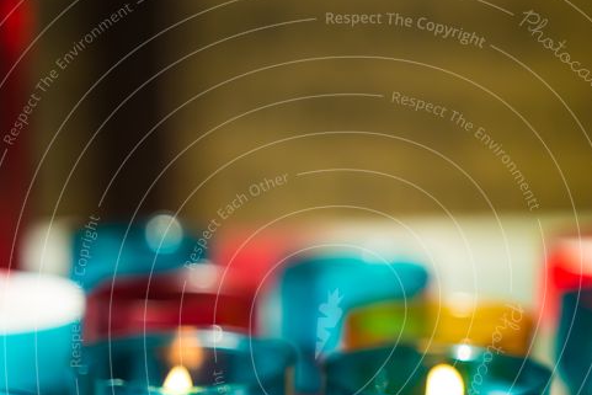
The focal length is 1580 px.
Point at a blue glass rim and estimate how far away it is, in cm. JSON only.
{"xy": [463, 353], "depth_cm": 39.4}
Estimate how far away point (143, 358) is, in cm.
38.5
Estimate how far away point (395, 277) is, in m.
0.488
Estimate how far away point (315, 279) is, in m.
0.486
